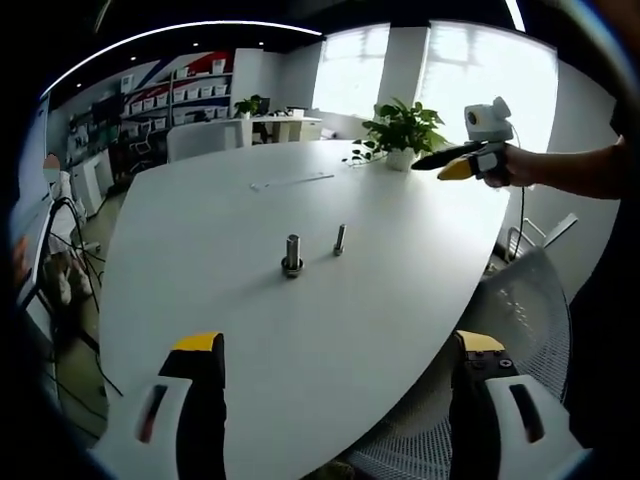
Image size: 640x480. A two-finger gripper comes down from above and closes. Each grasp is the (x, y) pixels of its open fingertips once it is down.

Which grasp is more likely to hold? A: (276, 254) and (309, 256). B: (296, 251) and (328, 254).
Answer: A

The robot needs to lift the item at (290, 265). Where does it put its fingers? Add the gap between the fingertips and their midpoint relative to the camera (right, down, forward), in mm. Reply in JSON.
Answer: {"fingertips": [[281, 254], [304, 255]], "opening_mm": 36, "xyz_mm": [-60, 15, 322]}

